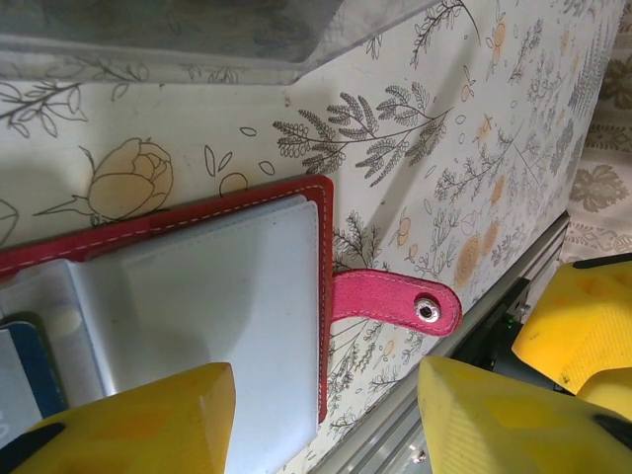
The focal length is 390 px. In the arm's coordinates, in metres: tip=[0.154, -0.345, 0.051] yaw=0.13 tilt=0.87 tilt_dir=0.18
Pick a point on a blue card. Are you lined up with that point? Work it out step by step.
Blue card: at (20, 370)
Going straight down, the gripper lands at: (255, 335)
Gap right in the picture ≈ -0.051 m
Gap up in the picture ≈ 0.022 m (measured parallel to the ground, though from here the point appears below the landing spot)
Picture right, in the arm's axes = (cos(yaw), sin(yaw)) = (cos(0.13), sin(0.13)) = (0.992, 0.130)
Picture up, in the arm's axes = (-sin(yaw), cos(yaw)) = (-0.130, 0.992)
Move = gap right * picture right + gap up * picture up = -0.051 * (0.992, 0.130) + 0.022 * (-0.130, 0.992) = (-0.053, 0.015) m
New position = tip + move = (0.154, -0.345) + (-0.053, 0.015) = (0.101, -0.330) m
Distance to move = sqrt((-0.053)^2 + 0.015^2) = 0.055 m
Lined up (within 0.02 m)? 0.055 >= 0.02, so no
